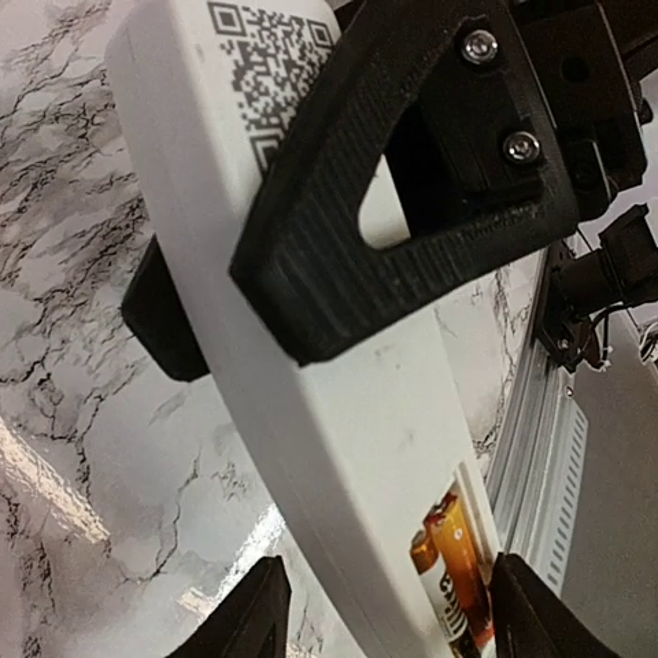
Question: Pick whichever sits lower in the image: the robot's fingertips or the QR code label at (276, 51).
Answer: the robot's fingertips

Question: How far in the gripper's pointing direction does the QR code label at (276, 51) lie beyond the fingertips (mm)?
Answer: 6

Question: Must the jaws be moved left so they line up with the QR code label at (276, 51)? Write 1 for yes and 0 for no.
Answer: 1

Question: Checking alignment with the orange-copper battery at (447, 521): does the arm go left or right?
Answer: right

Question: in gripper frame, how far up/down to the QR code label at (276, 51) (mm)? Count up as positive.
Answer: 101

